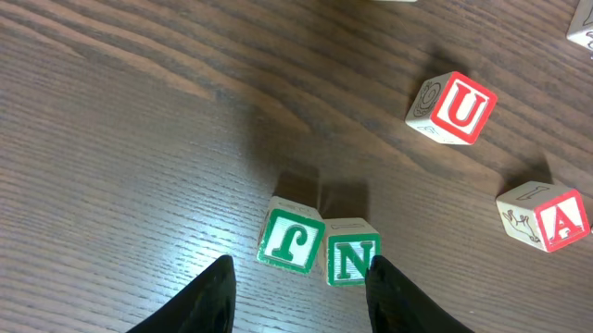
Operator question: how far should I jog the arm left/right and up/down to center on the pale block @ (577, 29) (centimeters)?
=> 17.7 right / 6.8 up
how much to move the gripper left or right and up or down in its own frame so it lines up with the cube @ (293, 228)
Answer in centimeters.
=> 0.2 left / 2.5 down
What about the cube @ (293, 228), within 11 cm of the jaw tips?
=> yes
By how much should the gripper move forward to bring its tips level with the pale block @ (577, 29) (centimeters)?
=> 13.8
